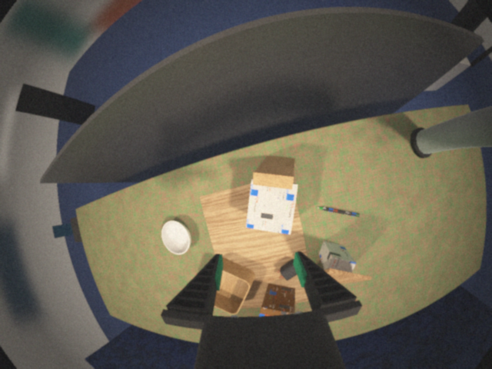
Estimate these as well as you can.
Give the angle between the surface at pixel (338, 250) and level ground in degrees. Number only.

90

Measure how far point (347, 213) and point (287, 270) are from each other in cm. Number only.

21.0

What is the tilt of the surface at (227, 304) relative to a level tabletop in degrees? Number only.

90

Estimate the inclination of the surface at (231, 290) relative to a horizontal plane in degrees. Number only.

0

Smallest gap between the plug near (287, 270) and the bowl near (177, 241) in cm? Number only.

25.9

